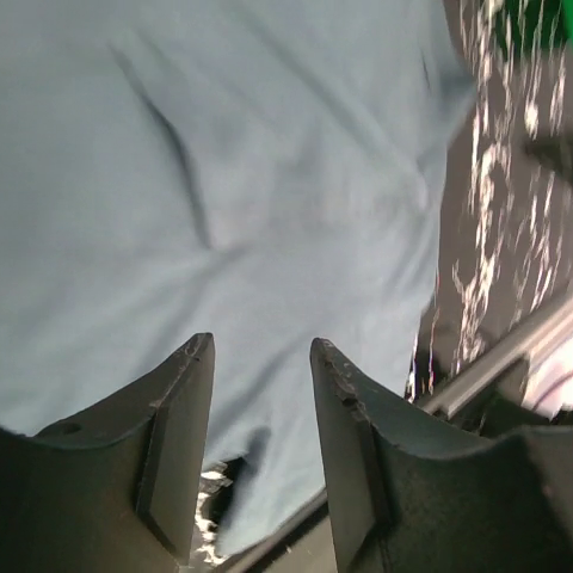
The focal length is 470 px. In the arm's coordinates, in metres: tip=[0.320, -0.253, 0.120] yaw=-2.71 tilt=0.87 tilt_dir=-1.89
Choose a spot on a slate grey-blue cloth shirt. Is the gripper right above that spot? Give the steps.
Slate grey-blue cloth shirt: pixel (184, 156)
Going straight down, the gripper lands at: (125, 282)
Gap right in the image ~ 0.034 m
Gap up in the image ~ 0.059 m
Image right, in the arm's axes = (cos(yaw), sin(yaw)) = (cos(-2.71), sin(-2.71)) = (-0.908, -0.418)
Image up, in the arm's axes = (-sin(yaw), cos(yaw)) = (0.418, -0.908)
Move = gap right * image right + gap up * image up = 0.034 * (-0.908, -0.418) + 0.059 * (0.418, -0.908) = (-0.006, -0.068) m
Goal = tip + move = (0.320, -0.253) + (-0.006, -0.068) = (0.314, -0.321) m
Length of the move = sqrt((-0.006)**2 + (-0.068)**2) = 0.068 m
Lined up (within 0.02 m)? 0.068 >= 0.02, so no
